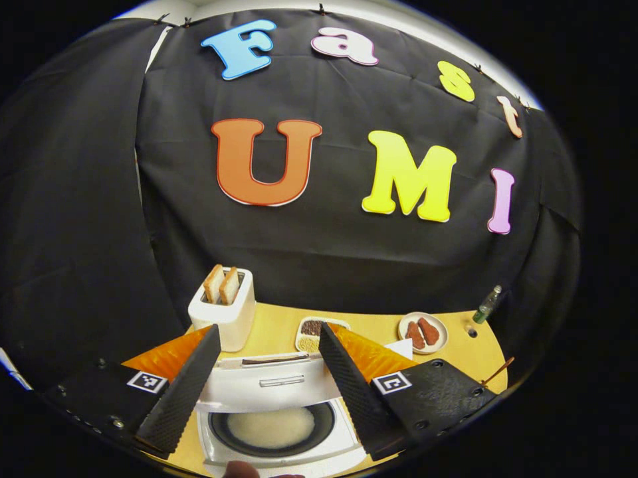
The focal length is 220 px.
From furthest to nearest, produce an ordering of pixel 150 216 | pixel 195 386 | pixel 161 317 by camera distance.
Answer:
1. pixel 161 317
2. pixel 150 216
3. pixel 195 386

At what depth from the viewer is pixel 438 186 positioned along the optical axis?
62.4 cm

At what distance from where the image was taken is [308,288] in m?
0.724

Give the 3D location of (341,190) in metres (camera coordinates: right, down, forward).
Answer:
(0.070, -0.163, 0.616)

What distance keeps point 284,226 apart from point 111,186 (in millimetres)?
558

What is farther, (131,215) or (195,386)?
(131,215)

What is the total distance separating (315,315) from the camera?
25.05 inches

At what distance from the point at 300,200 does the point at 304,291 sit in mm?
358

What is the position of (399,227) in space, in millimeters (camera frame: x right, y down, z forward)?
(273, -44, 676)

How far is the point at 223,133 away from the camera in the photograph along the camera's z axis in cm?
50.1

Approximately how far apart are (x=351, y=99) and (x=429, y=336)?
85.6cm

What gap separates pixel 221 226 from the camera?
0.604 meters

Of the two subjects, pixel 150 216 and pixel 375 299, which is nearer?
pixel 150 216

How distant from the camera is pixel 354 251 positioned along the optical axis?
2.250 ft

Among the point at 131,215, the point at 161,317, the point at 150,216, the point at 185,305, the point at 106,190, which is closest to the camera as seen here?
the point at 106,190

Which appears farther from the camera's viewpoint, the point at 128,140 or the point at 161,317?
the point at 161,317

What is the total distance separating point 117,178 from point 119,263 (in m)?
0.304

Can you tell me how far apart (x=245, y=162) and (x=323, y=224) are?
12.37 inches

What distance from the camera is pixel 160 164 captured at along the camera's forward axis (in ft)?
1.580

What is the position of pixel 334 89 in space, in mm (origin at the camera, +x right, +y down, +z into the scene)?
(76, -503, 483)

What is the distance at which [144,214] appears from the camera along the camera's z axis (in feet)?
1.684

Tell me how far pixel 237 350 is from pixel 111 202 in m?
0.602

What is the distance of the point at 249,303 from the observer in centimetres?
51.6
